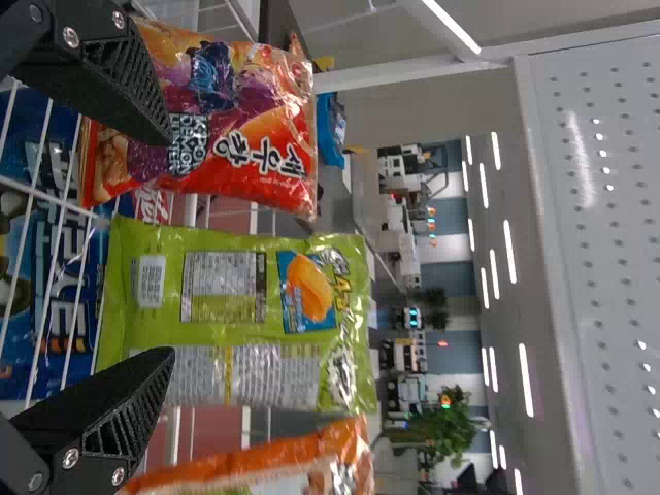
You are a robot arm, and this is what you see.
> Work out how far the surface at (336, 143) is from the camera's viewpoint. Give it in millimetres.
1722
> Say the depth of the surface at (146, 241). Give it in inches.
12.3
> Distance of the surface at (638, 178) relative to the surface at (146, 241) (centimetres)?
40.1
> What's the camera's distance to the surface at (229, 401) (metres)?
0.305
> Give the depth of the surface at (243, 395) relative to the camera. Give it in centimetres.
30.8
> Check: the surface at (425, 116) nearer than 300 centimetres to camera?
yes
